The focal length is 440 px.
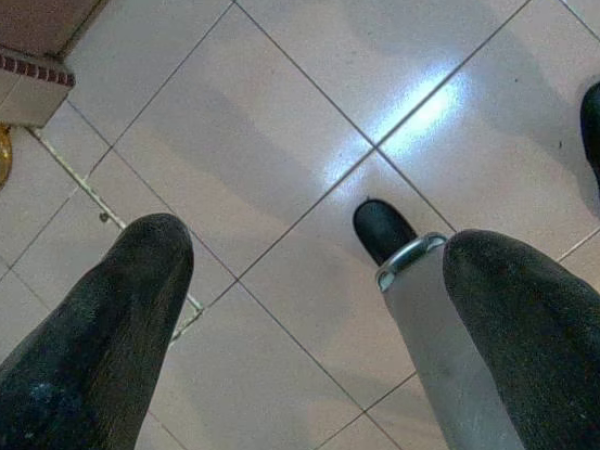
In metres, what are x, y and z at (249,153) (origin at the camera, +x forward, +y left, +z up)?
(0.646, 0.076, 0.107)

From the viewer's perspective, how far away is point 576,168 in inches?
22.97

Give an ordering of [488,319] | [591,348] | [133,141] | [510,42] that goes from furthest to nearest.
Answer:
[133,141], [510,42], [488,319], [591,348]

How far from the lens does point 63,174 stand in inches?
27.23

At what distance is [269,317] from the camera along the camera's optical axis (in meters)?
0.681

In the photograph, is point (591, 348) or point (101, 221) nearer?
point (591, 348)

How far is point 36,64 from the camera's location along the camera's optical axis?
599 mm

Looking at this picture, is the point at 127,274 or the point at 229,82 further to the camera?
the point at 229,82

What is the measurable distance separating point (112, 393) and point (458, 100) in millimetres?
621

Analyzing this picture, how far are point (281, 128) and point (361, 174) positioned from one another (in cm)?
13.4

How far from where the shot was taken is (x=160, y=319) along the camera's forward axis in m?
0.081

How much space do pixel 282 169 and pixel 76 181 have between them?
0.336 meters

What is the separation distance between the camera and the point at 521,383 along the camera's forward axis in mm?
76

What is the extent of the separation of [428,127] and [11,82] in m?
0.572

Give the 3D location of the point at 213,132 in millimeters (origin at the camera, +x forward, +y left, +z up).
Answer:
(651, 131, 139)

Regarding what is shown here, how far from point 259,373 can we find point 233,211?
0.266 m

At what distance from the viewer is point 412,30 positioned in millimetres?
583

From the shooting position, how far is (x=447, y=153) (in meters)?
0.608

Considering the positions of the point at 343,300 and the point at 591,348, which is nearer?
the point at 591,348

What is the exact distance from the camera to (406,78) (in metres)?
0.598

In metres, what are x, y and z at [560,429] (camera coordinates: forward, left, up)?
(0.066, -0.040, -0.031)

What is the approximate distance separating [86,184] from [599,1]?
0.765 meters

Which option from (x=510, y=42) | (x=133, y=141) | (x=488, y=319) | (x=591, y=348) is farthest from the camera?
(x=133, y=141)
